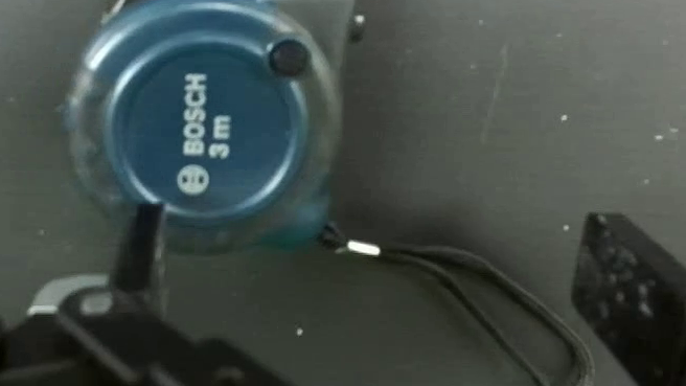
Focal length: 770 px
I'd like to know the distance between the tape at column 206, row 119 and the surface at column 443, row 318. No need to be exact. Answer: Best guess: 103 mm.
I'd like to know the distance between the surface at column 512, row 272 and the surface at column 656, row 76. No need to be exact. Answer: Best guess: 63 mm.
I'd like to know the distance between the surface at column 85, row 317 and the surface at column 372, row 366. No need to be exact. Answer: Best guess: 134 mm.
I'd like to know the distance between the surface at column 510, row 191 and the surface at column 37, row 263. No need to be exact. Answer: Best guess: 129 mm.
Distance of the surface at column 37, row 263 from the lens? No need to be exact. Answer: It's roughly 201 mm from the lens.
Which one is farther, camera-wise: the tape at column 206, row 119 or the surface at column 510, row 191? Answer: The farther one is the surface at column 510, row 191.
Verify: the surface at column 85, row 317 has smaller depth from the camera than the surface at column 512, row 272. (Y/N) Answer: Y
